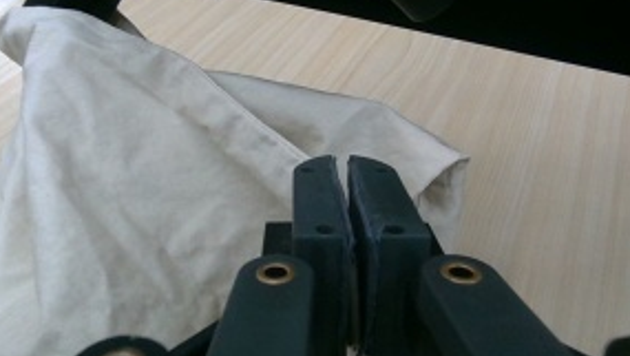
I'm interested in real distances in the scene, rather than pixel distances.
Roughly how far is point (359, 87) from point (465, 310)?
25.8 centimetres

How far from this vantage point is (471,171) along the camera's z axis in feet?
0.845

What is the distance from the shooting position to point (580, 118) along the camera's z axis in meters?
0.283

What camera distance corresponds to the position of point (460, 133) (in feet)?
0.909

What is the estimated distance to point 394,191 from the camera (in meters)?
0.093

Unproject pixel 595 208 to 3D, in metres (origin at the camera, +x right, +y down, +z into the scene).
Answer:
(0.138, 0.015, 0.239)

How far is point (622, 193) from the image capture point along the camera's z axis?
245mm

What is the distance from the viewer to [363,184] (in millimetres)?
96

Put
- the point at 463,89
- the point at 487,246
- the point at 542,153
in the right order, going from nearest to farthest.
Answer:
the point at 487,246 → the point at 542,153 → the point at 463,89

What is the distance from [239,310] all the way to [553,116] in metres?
0.274

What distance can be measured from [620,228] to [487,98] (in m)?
0.107

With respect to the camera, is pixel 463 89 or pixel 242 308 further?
pixel 463 89

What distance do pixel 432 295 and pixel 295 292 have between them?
19 millimetres

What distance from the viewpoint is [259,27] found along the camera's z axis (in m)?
0.366

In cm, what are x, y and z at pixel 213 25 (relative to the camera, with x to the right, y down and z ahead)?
(-8.0, -12.0, 37.0)

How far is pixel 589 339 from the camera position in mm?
195

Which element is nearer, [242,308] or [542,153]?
[242,308]
